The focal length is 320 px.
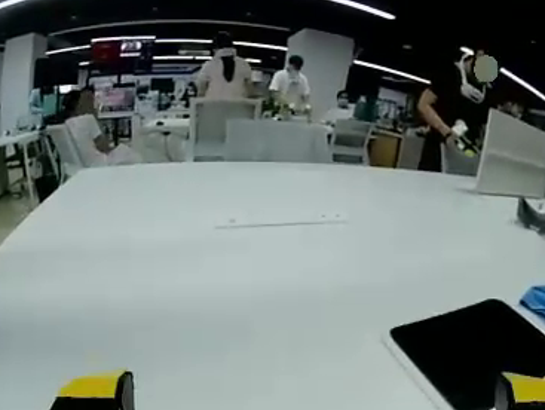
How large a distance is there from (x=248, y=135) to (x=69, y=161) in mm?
1411

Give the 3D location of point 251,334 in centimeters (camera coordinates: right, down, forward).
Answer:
(-2.5, 13.8, 31.9)

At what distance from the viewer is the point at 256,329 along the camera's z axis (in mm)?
329

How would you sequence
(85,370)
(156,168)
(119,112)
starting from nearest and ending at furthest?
(85,370) → (156,168) → (119,112)

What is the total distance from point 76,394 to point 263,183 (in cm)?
88.5

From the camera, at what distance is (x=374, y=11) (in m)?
3.861

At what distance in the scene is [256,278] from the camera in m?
0.432

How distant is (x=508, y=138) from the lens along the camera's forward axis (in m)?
1.065

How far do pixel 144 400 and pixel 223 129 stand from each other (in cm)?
187.4

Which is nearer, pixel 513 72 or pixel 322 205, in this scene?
pixel 322 205

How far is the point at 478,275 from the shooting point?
465mm

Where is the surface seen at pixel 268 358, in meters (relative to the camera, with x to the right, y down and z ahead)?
(-0.007, 0.151, 0.285)

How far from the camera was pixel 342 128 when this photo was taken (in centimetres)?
341.8

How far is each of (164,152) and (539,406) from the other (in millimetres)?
2659

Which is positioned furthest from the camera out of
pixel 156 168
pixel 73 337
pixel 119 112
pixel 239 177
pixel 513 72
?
pixel 513 72

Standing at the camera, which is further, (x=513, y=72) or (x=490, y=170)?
(x=513, y=72)

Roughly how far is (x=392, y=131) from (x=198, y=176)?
164.63 inches

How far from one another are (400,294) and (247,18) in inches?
212.82

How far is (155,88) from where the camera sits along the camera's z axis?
5.359 meters

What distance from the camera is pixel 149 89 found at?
5334 mm

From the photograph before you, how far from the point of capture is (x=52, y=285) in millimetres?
374

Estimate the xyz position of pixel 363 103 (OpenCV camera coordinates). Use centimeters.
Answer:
(115.9, -138.3, 393.1)

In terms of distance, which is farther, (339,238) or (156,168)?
(156,168)
